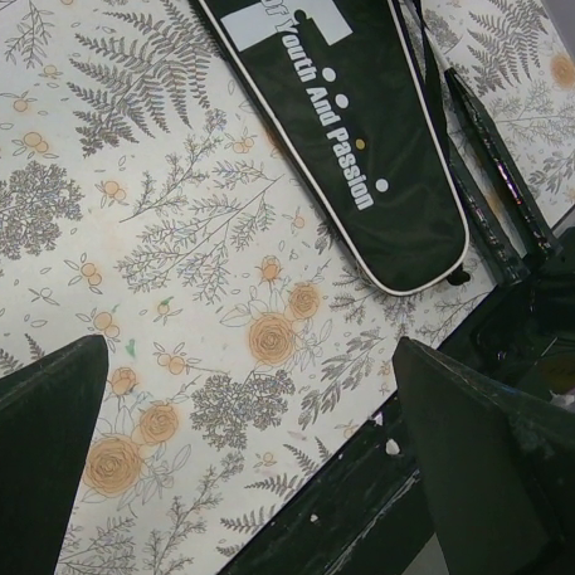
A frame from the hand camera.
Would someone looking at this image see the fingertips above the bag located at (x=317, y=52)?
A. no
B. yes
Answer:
A
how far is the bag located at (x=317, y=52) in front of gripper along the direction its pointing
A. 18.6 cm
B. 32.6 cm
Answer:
B
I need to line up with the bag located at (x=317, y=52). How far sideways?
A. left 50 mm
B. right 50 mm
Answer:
B
